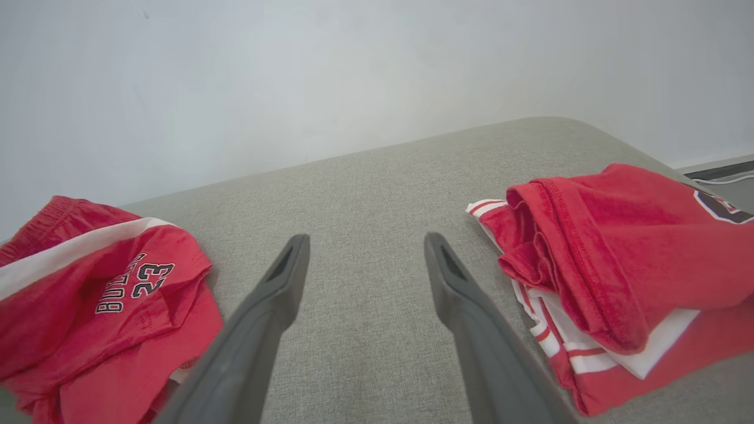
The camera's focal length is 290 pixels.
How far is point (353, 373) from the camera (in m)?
0.178
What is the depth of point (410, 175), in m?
0.341
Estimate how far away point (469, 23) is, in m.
0.473
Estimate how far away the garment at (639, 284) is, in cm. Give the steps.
Real size ≈ 12.8 cm
Endpoints: (593, 175), (678, 377)
Size in pixels = √((678 - 593)² + (377 - 175)²) = 219 px
Depth = focal length · real size / size in pixels = 290 · 12.8 / 219 = 16.9 cm
